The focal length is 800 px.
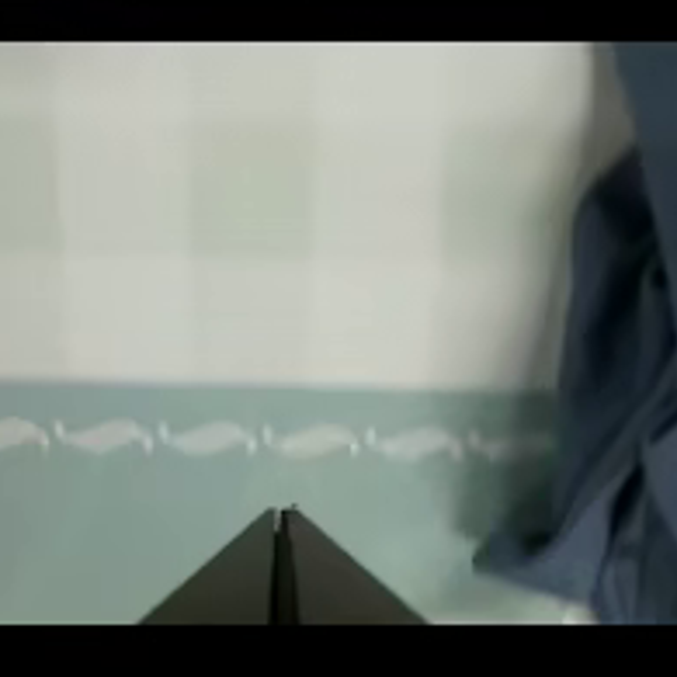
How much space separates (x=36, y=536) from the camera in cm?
28.7

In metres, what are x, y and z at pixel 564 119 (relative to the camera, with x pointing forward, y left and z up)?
(0.275, -0.074, 0.072)

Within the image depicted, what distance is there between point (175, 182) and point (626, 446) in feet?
0.579

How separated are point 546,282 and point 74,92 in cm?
17.3

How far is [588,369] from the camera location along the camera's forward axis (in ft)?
0.938

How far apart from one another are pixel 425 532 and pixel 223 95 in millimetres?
173

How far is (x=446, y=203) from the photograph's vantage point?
0.914 feet

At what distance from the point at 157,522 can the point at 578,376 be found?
0.528 ft

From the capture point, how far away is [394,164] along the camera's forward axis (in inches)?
10.78

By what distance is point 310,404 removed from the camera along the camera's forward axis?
290 mm

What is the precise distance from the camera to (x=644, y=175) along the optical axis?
0.894ft

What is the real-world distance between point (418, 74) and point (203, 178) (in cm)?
7.8

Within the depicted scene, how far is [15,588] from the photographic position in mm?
290

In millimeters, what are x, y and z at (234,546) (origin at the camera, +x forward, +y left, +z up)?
(164, 22, -44)

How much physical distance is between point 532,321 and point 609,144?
64 mm

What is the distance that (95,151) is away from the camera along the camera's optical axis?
0.261m

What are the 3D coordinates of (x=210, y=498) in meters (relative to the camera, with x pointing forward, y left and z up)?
(0.293, 0.048, -0.060)

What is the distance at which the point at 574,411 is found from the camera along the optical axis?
28.8 centimetres
